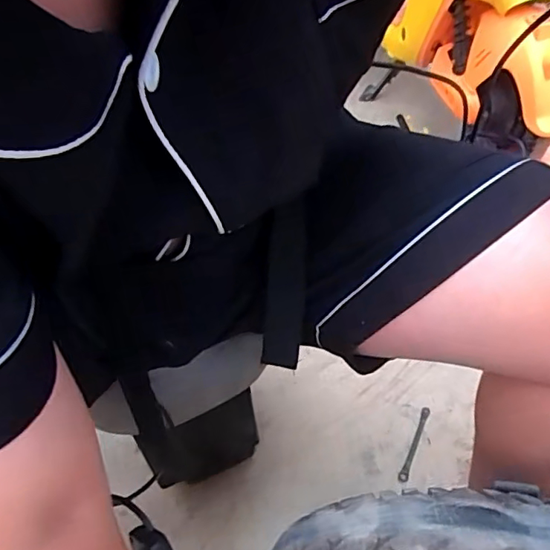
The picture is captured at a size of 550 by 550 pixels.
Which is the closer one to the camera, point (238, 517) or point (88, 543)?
point (88, 543)

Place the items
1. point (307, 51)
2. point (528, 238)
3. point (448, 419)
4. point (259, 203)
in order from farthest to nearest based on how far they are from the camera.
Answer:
point (448, 419), point (528, 238), point (259, 203), point (307, 51)

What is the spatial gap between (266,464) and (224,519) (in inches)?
4.07

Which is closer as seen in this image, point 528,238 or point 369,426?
point 528,238

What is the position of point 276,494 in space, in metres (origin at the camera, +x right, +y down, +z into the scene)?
(0.003, 0.317, 0.758)

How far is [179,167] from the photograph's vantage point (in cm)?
24.9

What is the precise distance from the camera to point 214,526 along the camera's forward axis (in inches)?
28.40

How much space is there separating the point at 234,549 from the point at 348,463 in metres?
0.21

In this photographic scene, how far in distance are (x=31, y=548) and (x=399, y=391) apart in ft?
2.38

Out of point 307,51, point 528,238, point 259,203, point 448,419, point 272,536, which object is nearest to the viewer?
point 307,51

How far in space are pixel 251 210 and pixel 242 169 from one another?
0.087 feet

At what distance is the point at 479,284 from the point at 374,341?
9.8 centimetres

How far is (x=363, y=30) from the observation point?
9.86 inches

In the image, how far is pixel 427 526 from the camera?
32.2 cm

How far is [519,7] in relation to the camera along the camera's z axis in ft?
3.88

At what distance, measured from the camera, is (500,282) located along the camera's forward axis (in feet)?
1.22

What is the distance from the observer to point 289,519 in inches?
28.94

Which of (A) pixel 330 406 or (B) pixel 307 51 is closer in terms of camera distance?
(B) pixel 307 51

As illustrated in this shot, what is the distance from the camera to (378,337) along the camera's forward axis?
425mm

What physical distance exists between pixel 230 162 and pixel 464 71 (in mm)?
1273

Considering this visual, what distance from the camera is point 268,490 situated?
2.500ft

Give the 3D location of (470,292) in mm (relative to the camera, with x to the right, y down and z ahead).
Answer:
(140, 13, 376)

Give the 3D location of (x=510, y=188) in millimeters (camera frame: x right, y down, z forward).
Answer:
(185, -68, 413)
